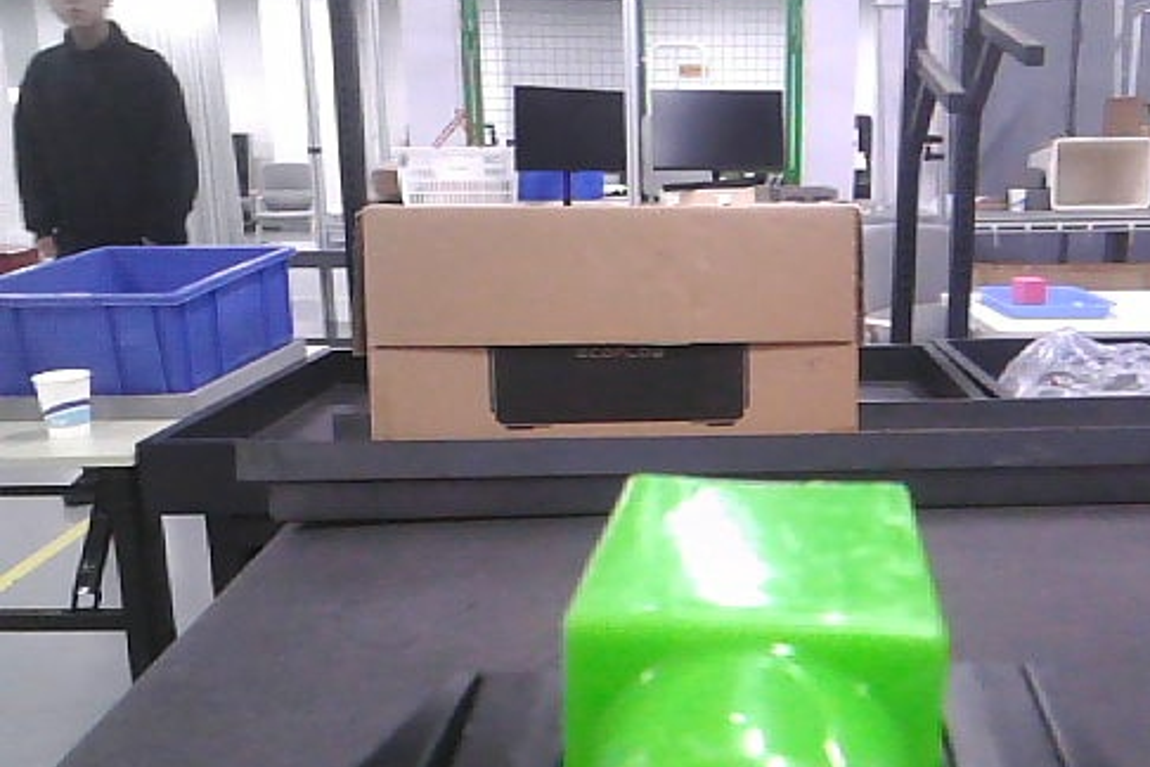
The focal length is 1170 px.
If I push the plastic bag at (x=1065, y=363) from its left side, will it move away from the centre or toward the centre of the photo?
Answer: away from the centre
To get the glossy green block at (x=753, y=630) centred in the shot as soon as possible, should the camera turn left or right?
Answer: right
